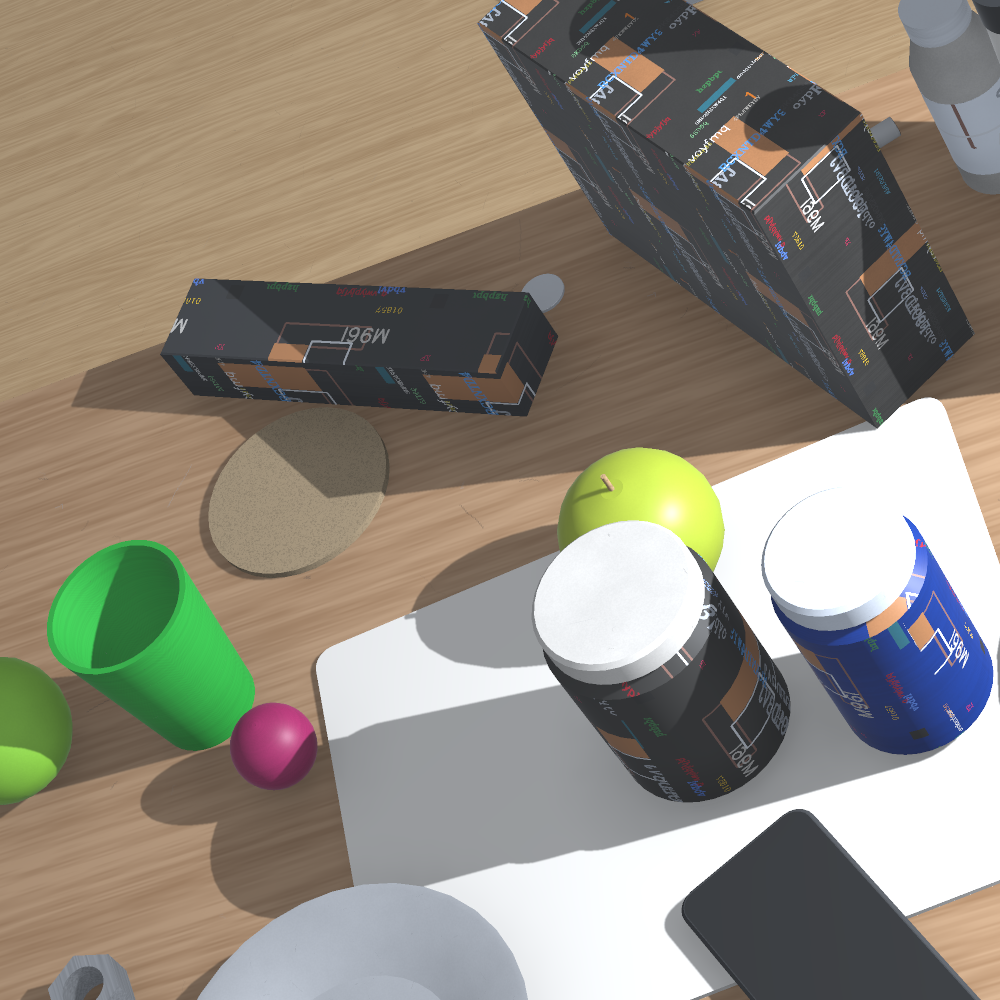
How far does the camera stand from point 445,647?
5.102 ft

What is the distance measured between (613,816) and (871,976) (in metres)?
0.155

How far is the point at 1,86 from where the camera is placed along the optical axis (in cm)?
305.1

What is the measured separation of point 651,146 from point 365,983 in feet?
1.251

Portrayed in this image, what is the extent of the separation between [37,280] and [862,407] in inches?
58.63

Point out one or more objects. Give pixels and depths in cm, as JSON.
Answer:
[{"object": "cup", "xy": [176, 669], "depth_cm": 152.7}, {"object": "coin", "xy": [545, 291], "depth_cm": 165.4}]

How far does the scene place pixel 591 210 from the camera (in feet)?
5.492

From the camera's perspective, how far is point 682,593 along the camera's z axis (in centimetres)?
136.9

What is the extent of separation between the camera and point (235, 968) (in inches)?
58.32

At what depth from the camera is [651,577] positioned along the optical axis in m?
1.380

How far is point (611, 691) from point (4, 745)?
0.334 meters

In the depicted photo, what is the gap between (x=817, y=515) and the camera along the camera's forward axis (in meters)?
1.361

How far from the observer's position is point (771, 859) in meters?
1.410

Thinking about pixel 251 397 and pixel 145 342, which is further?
pixel 145 342

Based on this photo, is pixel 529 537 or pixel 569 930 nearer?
pixel 569 930

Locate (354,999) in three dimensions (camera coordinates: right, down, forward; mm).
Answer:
(-63, 216, 1462)

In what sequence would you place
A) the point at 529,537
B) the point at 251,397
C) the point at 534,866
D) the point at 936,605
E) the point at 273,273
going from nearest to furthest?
the point at 936,605, the point at 534,866, the point at 529,537, the point at 251,397, the point at 273,273

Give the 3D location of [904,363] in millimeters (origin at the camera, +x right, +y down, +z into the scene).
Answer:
(180, -61, 1510)
